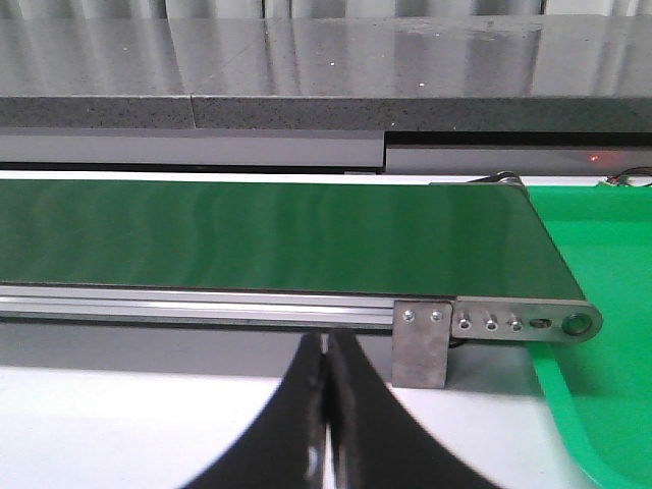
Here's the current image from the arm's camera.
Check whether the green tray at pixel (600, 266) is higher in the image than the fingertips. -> Yes.
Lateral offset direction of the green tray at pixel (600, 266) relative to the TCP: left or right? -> My answer: right.
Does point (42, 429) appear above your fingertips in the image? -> No.
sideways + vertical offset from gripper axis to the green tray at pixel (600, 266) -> Move 22.9 centimeters right and 10.6 centimeters down.
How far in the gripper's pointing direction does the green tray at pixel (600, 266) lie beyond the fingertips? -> About 29.4 centimeters along the axis.
